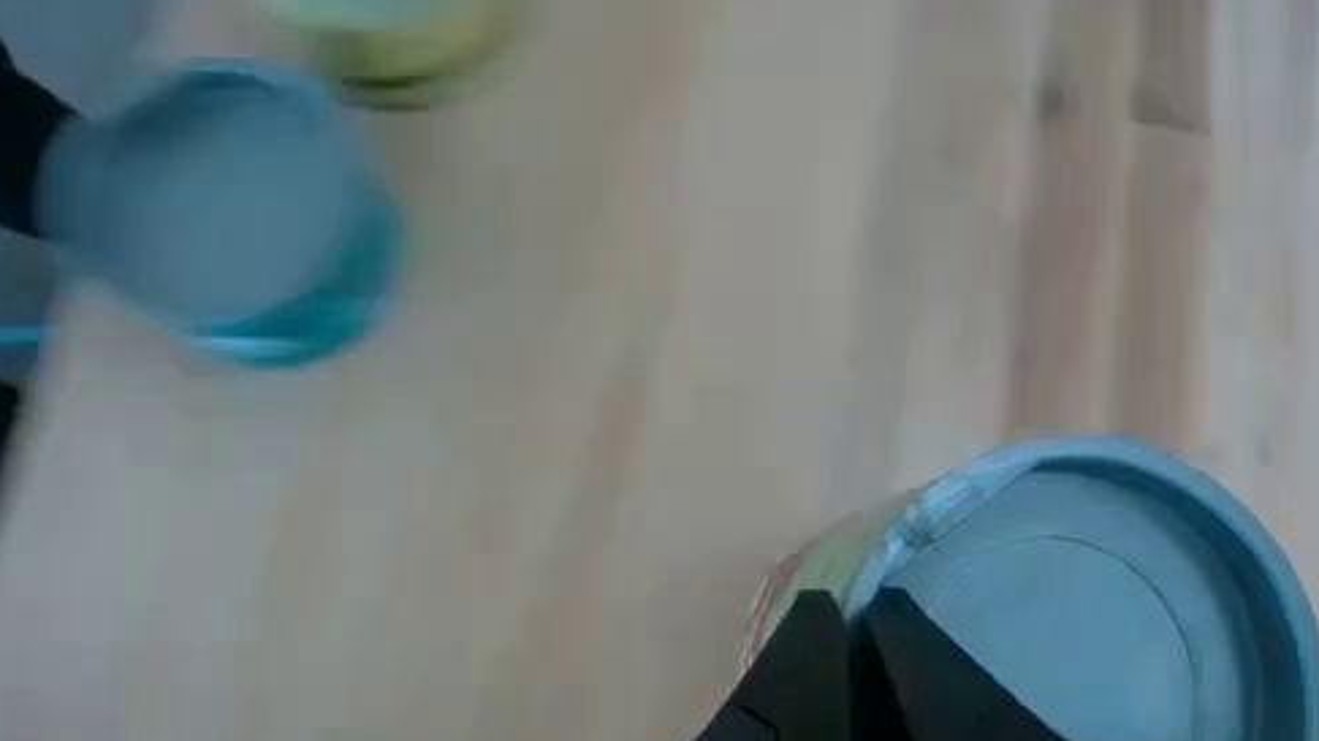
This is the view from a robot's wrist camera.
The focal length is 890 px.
Grasp planning: width of the can seen at 218,207?
6.4 centimetres
how far away is the can seen at 218,207 from the camera in this shot
20.3 centimetres
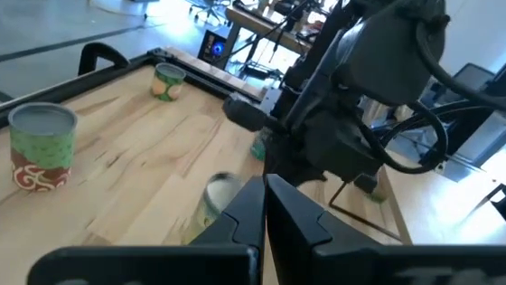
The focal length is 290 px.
how far away is the can seen at 42,120 from the camera in this shot
32.8 centimetres
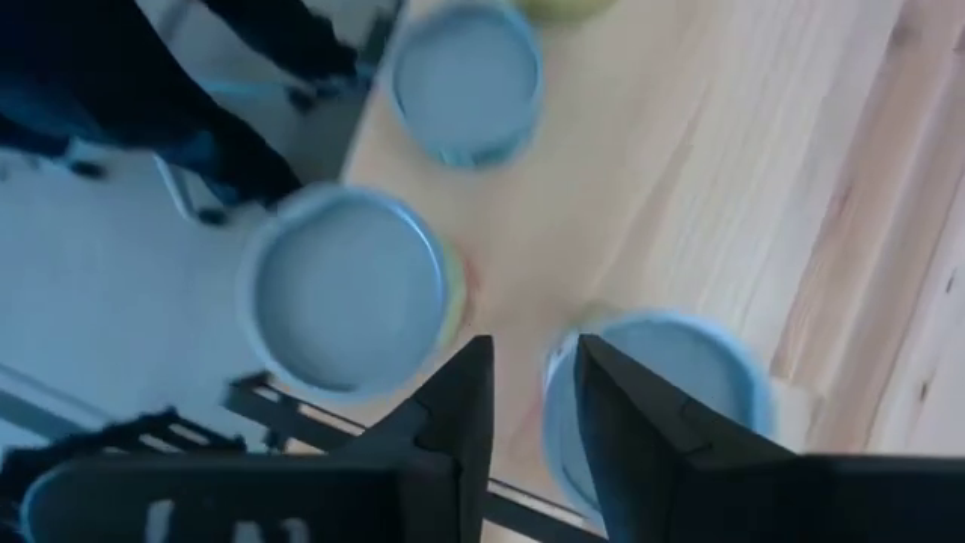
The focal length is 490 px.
how far away is the can seen at 353,293 from the camera in this shot
15.2 centimetres
